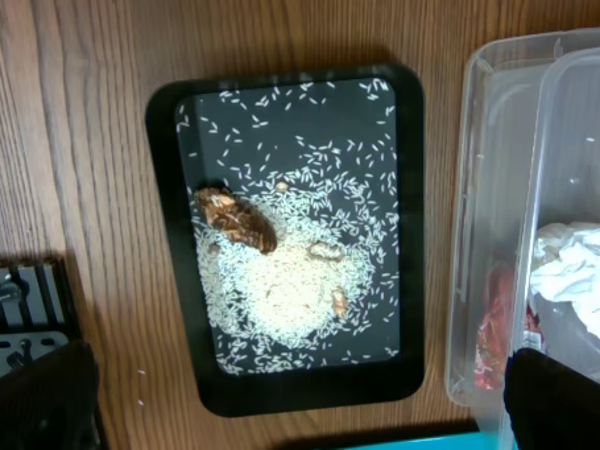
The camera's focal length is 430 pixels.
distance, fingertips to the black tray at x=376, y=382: 33.0 cm
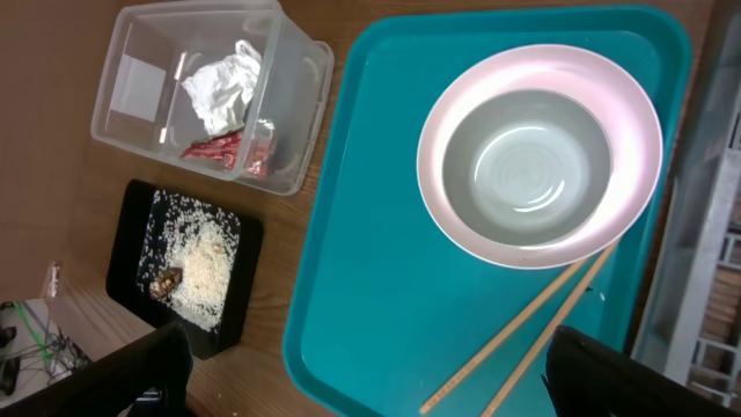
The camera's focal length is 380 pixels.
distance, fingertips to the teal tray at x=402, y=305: 28.1 cm
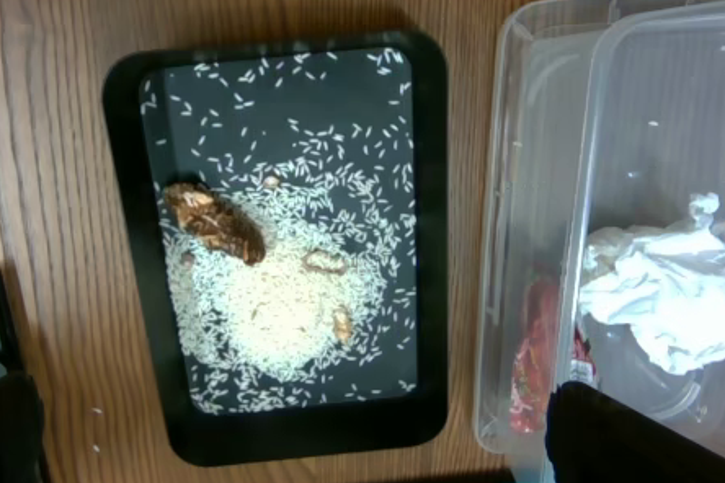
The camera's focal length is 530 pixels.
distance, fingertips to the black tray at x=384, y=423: 32.9 cm
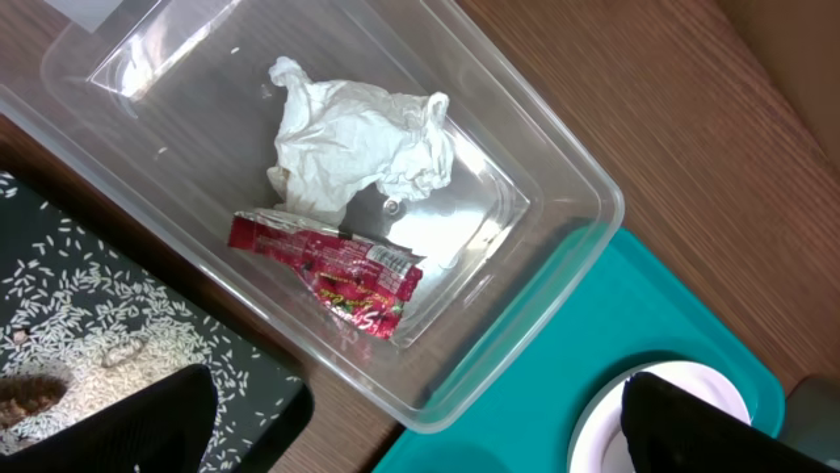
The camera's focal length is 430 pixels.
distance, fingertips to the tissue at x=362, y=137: 18.4 cm
